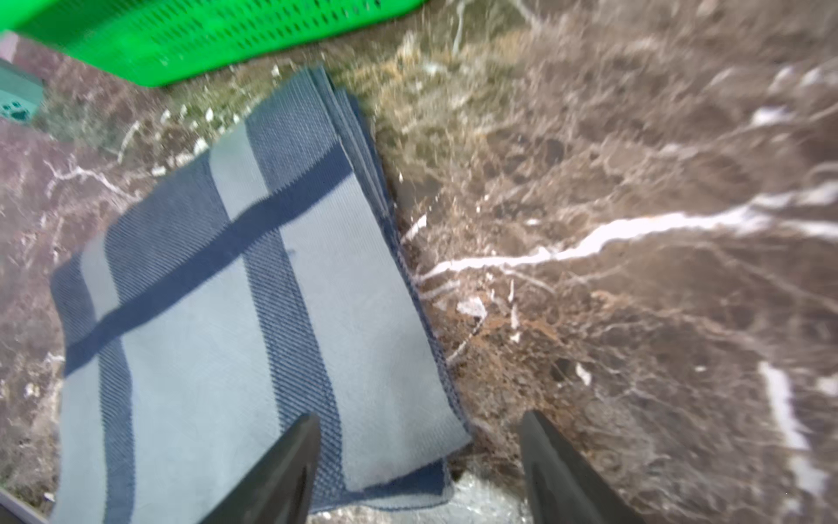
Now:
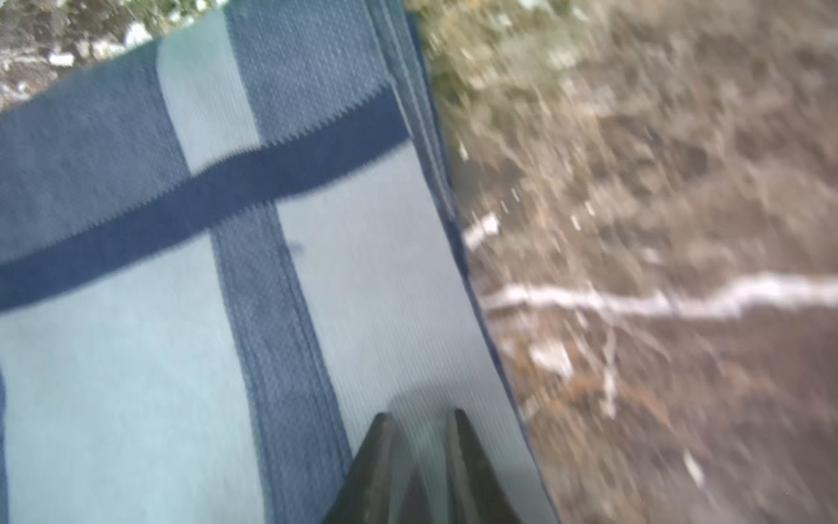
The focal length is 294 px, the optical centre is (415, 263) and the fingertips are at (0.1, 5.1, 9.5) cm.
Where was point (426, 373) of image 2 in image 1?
[372, 318]
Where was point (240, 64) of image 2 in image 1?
[253, 149]
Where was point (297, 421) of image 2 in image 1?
[297, 365]
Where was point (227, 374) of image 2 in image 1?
[255, 342]
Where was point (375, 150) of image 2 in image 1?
[333, 182]
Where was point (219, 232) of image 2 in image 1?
[248, 253]
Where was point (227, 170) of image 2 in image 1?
[251, 214]
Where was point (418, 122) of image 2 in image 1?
[360, 161]
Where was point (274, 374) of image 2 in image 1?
[282, 336]
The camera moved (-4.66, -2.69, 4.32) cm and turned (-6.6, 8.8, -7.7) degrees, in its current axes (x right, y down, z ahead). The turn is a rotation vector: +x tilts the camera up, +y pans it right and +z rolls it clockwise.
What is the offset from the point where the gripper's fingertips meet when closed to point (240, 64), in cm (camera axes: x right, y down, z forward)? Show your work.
Match in image 1: (253, 149)
Lens distortion: small
Corrected for the turn = (253, 149) rotated by (6.6, -8.8, 7.7) degrees = (198, 65)
Disparity in x = 198 - 240 = -42 px
Pixels from centre = 198 - 415 = -217 px
Depth = (focal length * move right - pixels from centre * move ahead) / disparity = (294 * (-4.66) - (-217) * 4.32) / (-42) = (-1370.04 - (-937.44)) / (-42) = -432.6 / (-42) = 10.3 cm
Right of the camera ~ -6.2 cm
Down from the camera ~ -6.5 cm
Offset = (right, down, depth) - fingertips = (-6.2, -6.5, 10.3) - (0.1, 5.1, 9.5) = (-6.3, -11.6, 0.8) cm
Between the fingers? no
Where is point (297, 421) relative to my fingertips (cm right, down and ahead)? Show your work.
Match in image 1: (297, 365)
Lens distortion: small
Corrected for the turn = (297, 365) rotated by (6.6, -8.8, 7.7) degrees = (234, 315)
Disparity in y = 315 - 421 = -106 px
Pixels from centre = 315 - 263 = 52 px
Depth = (focal length * move down - pixels from centre * move ahead) / disparity = (294 * (-2.69) - 52 * 4.32) / (-106) = (-790.86 - 224.64) / (-106) = -1015.5 / (-106) = 9.6 cm
Right of the camera ~ -3.9 cm
Down from the camera ~ 4.8 cm
Offset = (right, down, depth) - fingertips = (-3.9, 4.8, 9.6) - (0.1, 5.1, 9.5) = (-4.0, -0.3, 0.1) cm
Between the fingers? maybe
